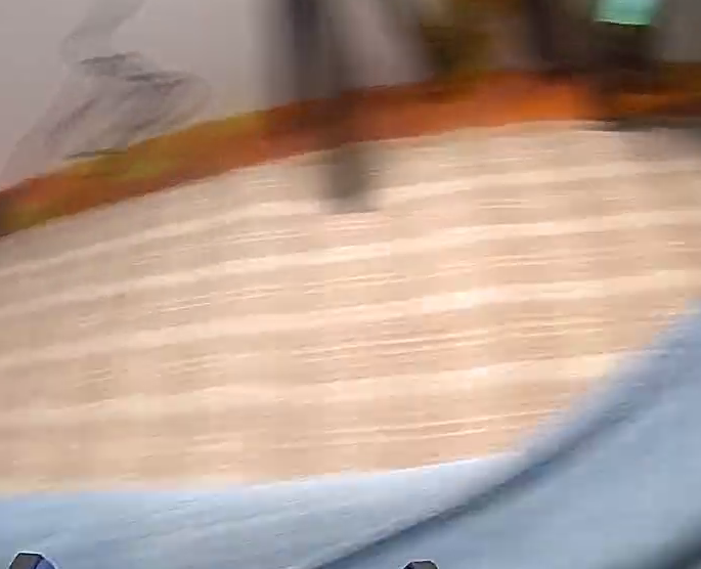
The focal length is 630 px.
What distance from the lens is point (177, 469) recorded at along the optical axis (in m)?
0.230

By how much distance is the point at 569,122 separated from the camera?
13.53 inches

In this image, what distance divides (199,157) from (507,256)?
0.212 meters

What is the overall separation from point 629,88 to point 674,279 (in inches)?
6.61

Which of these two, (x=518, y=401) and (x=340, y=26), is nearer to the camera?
(x=518, y=401)

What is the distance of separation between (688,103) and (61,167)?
44.4cm

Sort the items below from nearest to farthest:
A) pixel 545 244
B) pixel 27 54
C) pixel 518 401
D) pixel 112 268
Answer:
pixel 518 401, pixel 545 244, pixel 112 268, pixel 27 54

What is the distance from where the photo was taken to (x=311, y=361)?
25.5 centimetres

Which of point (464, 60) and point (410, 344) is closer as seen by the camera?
point (410, 344)

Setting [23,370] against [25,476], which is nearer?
[25,476]

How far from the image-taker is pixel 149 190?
0.378m

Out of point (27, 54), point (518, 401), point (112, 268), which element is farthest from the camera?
point (27, 54)

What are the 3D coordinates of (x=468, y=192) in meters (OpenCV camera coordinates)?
(0.060, -0.047, 0.314)

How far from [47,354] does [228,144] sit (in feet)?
0.581

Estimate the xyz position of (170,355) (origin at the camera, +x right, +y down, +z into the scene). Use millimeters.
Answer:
(-80, 31, 273)

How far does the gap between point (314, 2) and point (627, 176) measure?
7.03 inches

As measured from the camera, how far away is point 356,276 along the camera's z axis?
0.934 ft

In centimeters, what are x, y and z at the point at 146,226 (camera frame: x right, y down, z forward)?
(-11.6, -3.5, 35.0)

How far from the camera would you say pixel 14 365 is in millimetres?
293

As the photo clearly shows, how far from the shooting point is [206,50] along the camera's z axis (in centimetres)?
39.9

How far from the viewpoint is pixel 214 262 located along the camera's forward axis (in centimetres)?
31.3

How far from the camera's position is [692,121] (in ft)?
1.092

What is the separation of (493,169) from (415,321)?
11.1cm
